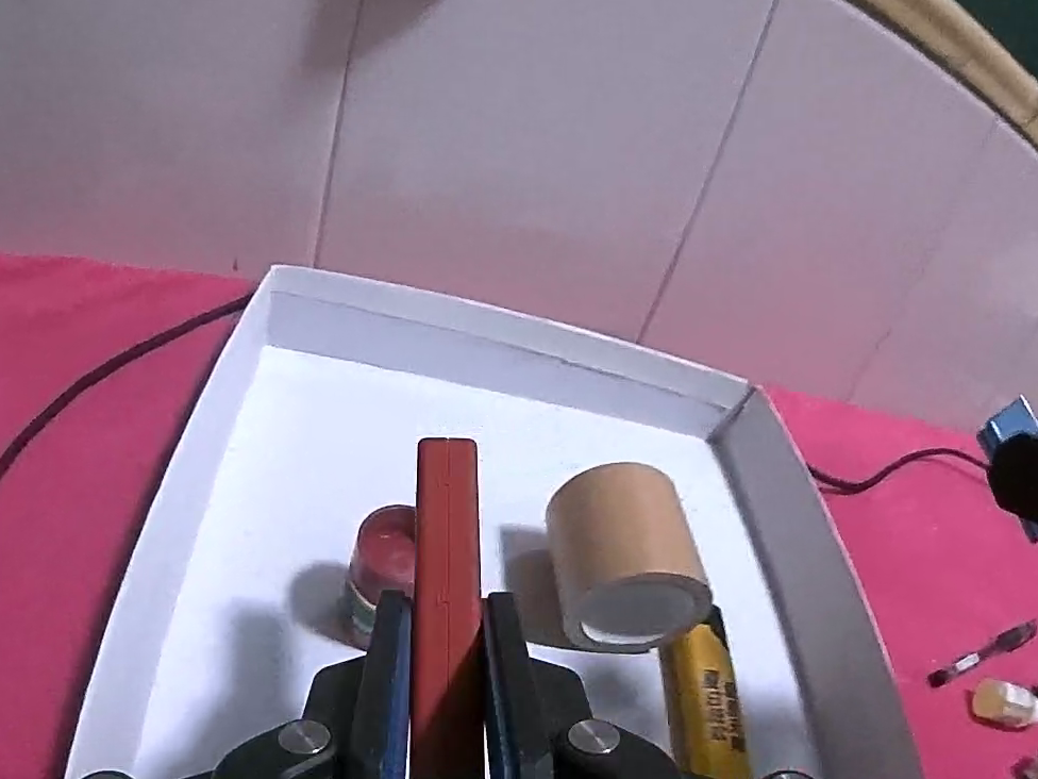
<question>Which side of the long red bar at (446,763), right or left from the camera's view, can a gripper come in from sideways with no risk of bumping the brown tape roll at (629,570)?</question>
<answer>left</answer>
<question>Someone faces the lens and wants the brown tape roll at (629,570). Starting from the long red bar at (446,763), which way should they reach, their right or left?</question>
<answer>left</answer>
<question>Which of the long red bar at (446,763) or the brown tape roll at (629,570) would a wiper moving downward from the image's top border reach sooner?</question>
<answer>the brown tape roll</answer>
